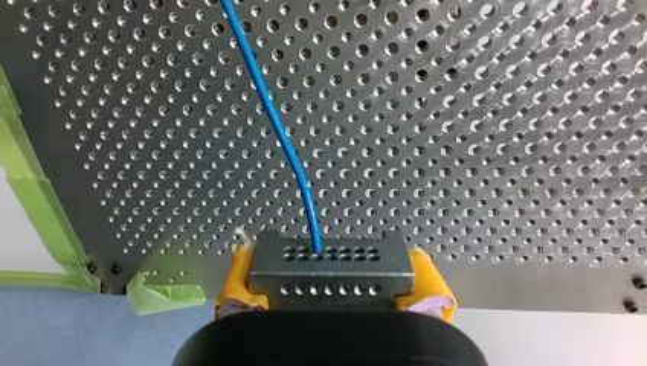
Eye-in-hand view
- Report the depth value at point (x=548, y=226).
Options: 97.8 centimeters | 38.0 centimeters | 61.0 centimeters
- 38.0 centimeters
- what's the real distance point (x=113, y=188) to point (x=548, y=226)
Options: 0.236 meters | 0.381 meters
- 0.381 meters
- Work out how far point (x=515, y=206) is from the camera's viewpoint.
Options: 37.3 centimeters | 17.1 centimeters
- 37.3 centimeters
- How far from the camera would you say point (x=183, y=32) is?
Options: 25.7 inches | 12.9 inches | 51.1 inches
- 12.9 inches
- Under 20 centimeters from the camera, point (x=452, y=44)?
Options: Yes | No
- No
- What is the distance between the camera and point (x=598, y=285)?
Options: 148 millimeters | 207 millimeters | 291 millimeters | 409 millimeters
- 409 millimeters
